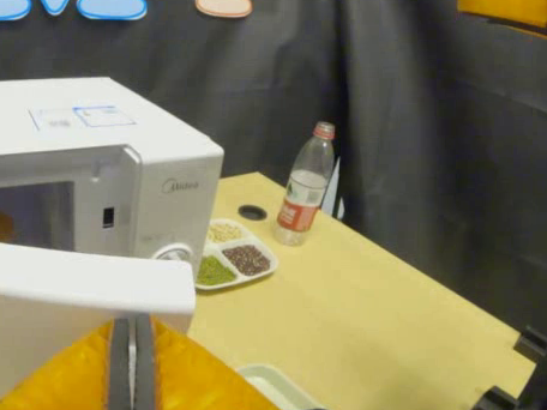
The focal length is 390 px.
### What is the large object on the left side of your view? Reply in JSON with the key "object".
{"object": "white microwave oven"}

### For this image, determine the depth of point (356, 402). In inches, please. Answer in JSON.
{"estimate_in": 15.9}

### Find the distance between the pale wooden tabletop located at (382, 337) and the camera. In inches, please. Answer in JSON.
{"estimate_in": 20.3}

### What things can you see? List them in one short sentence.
I can see a microwave, a bottle, a divided tray of beans and grains, a table, part of another pale tray and a dark curtain.

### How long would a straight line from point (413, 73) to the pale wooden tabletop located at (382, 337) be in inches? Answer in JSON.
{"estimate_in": 29.3}

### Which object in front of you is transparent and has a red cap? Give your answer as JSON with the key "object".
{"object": "plastic bottle"}

